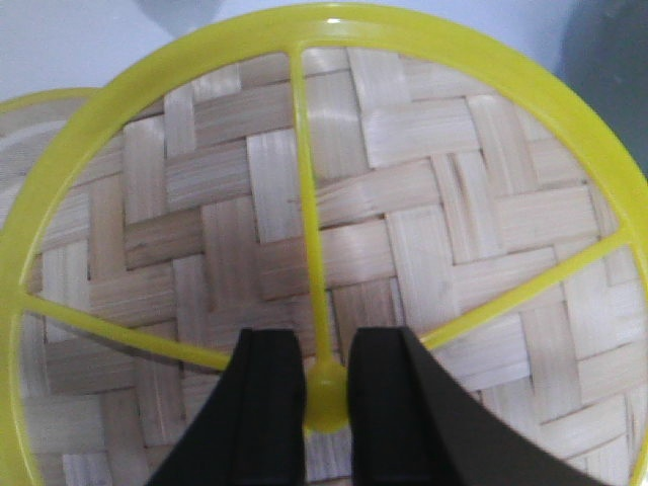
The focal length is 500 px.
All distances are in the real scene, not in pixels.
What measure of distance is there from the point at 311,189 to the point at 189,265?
0.133 ft

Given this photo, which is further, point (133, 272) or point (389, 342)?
point (133, 272)

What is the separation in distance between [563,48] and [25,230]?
0.441 meters

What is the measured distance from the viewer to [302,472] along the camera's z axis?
0.263 feet

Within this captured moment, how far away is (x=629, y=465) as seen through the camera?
0.457ft

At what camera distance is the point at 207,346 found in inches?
5.31

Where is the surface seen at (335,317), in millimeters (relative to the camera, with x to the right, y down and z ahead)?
(4, 23, 134)

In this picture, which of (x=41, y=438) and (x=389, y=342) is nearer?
(x=389, y=342)

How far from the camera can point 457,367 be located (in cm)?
13.4

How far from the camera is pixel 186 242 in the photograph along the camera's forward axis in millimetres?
142

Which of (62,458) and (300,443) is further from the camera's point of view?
(62,458)

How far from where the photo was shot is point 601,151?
6.18 inches

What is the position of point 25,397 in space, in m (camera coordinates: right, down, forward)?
(-0.084, 0.047, 0.144)

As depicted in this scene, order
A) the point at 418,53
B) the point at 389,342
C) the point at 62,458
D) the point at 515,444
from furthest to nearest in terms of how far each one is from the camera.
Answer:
the point at 418,53, the point at 62,458, the point at 389,342, the point at 515,444

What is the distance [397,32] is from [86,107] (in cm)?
9.8

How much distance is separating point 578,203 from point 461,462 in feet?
0.368

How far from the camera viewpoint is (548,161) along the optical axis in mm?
157

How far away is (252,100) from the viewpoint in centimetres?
14.9

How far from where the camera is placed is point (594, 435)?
13.9 cm

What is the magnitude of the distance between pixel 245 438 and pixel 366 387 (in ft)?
0.085

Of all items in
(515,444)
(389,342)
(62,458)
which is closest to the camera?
(515,444)

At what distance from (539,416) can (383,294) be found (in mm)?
54

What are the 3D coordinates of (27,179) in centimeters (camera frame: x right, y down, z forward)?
(-8.7, -1.5, 15.0)
